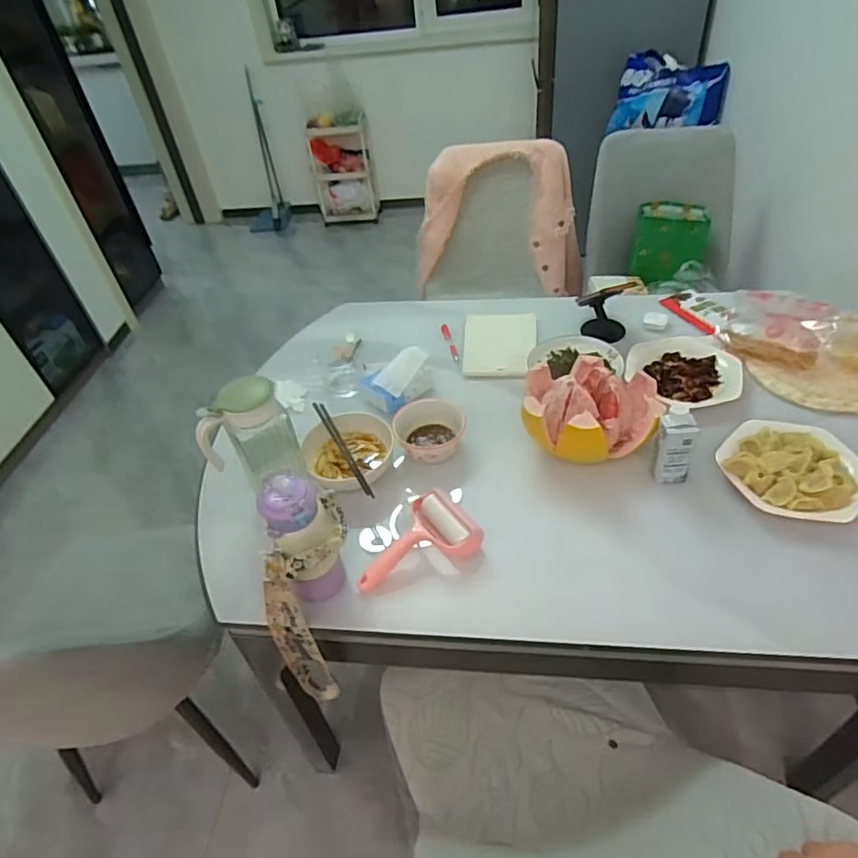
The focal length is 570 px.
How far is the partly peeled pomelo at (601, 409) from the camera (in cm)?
95.0
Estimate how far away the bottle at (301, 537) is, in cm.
76.5
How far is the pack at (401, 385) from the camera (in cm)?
110.8
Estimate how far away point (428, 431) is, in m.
0.981
